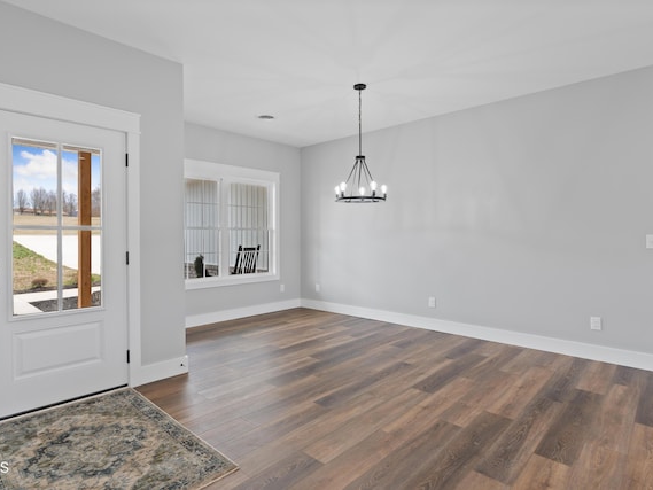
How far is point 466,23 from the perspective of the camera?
302 centimetres

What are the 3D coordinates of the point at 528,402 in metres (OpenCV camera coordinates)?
(1.58, 1.23, 3.06)

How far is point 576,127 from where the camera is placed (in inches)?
166

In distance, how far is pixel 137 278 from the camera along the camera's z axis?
333 cm

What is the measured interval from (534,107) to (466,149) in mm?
869

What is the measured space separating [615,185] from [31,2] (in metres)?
5.32

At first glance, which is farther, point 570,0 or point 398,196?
point 398,196

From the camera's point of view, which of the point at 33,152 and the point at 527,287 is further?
the point at 527,287

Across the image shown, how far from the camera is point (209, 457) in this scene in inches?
88.1

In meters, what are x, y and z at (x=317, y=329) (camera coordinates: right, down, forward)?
(-0.13, 1.17, 5.31)

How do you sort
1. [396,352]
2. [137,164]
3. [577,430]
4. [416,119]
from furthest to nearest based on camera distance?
[416,119] → [396,352] → [137,164] → [577,430]

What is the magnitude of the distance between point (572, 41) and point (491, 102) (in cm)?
146

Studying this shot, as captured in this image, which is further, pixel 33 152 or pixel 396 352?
pixel 396 352

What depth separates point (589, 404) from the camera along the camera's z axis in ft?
9.98

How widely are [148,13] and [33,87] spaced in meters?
1.02

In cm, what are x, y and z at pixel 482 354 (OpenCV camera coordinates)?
(172, 120, 429)

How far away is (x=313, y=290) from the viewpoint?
689 centimetres

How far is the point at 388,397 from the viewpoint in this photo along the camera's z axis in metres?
3.13

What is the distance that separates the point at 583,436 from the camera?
8.38ft

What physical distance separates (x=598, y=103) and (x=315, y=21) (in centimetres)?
313

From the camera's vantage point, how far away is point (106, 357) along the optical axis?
3.16 meters

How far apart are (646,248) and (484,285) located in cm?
162

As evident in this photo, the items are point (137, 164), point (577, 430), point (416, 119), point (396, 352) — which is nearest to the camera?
point (577, 430)
